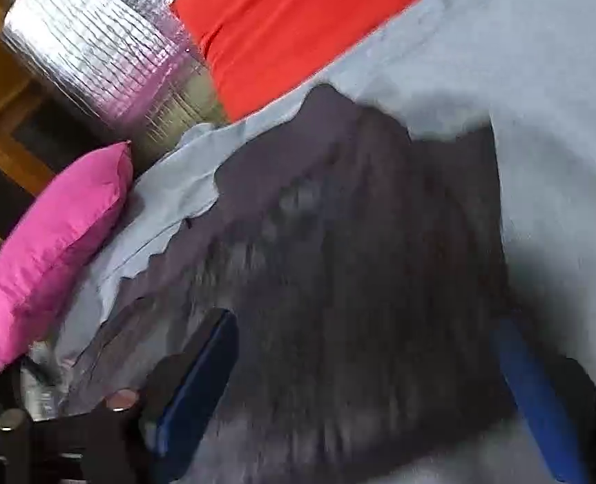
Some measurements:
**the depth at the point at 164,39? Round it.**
83 cm.

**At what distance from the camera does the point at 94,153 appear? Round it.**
74 cm.

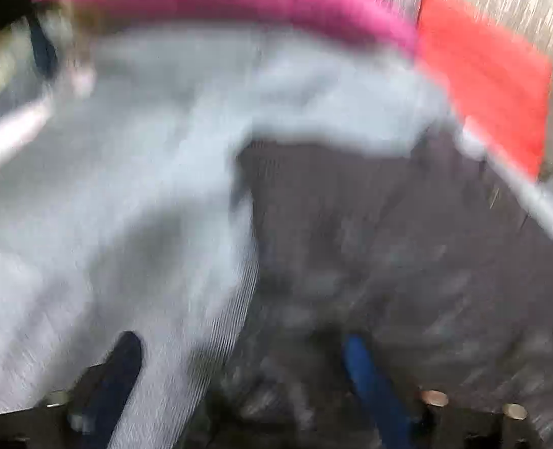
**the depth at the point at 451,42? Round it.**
51 cm.

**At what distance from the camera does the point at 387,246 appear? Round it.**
16 cm.

